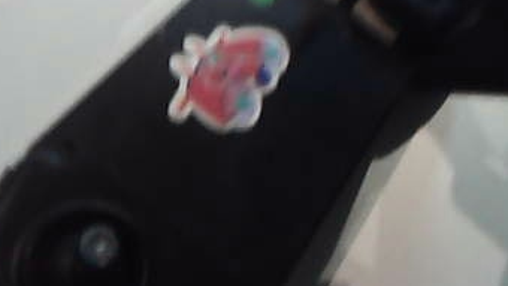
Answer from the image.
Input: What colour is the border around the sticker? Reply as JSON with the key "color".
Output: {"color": "white"}
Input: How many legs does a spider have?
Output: A spider has eight legs.
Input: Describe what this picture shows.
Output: A blurry close-up shows a black object with a white-edged, mostly reddish-pink sticker on it and a round recess holding a screw-like metal part near the bottom left, against a pale background.
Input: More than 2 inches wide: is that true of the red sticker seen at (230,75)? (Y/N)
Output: N
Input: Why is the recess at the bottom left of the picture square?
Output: It isn't square; the recess at the bottom left is round.
